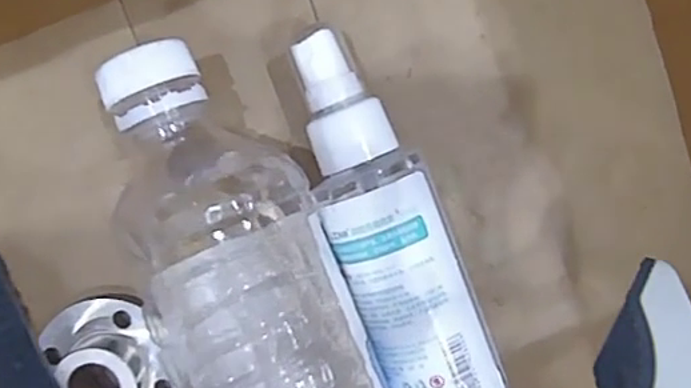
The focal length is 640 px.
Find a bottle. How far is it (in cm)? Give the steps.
Location: (382, 215)
Endpoints: (335, 254), (442, 212)
Size in pixels = sqrt((442 - 335)**2 + (254 - 212)**2) = 115 px
Real size ~ 3.6 cm
Depth = focal length * real size / size in pixels = 640 * 3.6 / 115 = 20.0 cm
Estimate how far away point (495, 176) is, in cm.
23.8
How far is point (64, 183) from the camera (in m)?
0.236
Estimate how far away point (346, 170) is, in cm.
20.2
